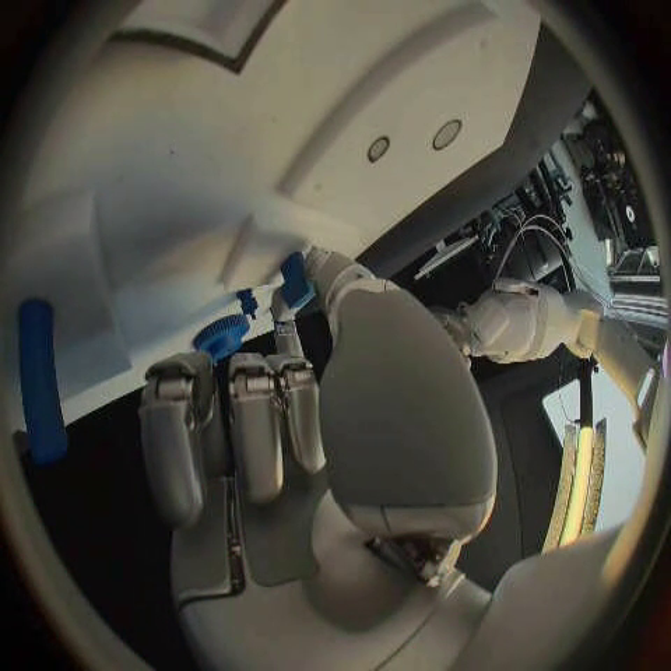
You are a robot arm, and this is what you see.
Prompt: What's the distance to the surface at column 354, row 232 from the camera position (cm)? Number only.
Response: 15.5

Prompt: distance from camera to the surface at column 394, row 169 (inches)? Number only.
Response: 3.8

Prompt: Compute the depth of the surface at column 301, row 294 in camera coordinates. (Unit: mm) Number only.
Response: 119

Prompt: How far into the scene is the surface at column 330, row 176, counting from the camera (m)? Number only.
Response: 0.078

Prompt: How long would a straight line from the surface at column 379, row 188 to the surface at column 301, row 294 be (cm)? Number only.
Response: 7.7

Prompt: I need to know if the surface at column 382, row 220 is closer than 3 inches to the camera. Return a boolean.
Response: False

